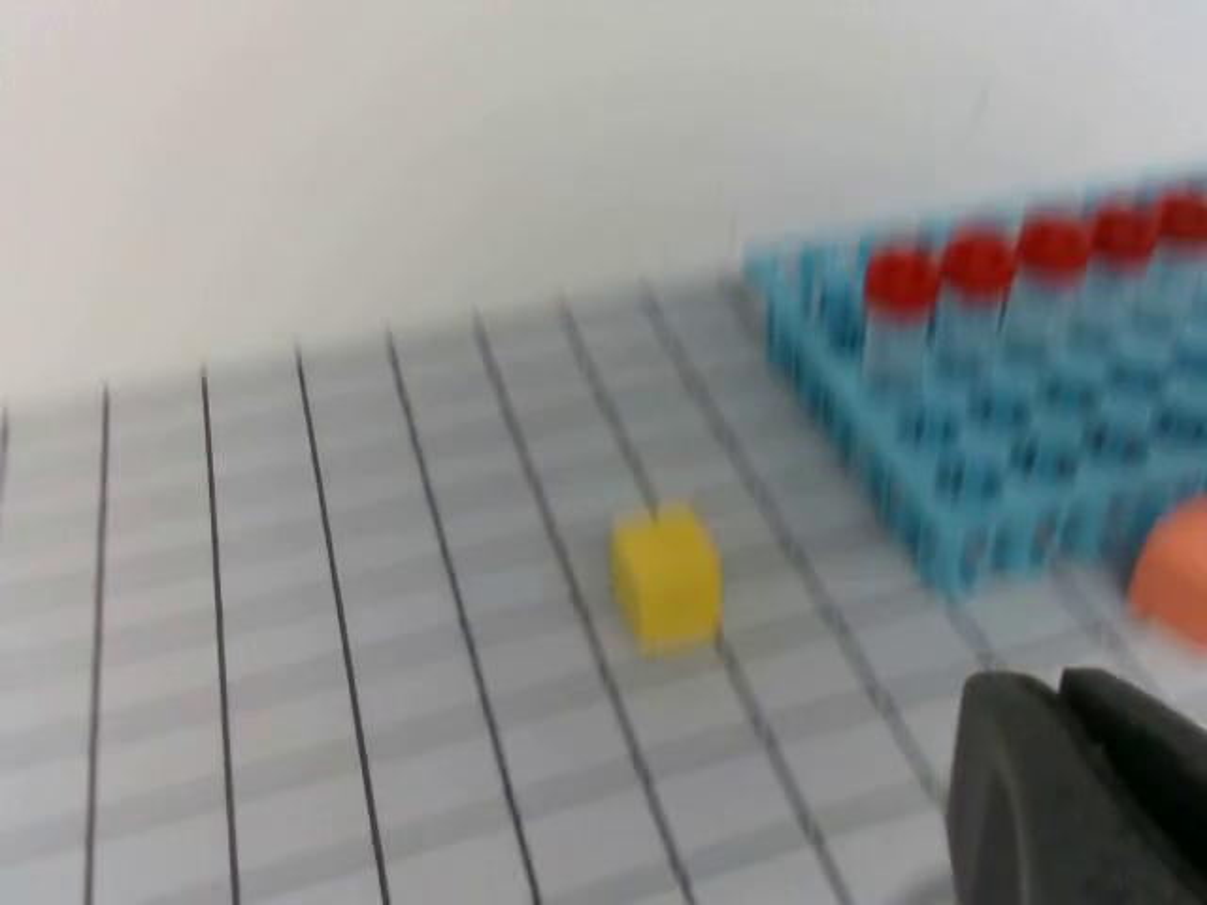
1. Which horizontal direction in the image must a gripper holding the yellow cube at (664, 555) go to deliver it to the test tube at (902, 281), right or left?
right
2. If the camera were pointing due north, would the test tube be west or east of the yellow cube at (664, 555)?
east
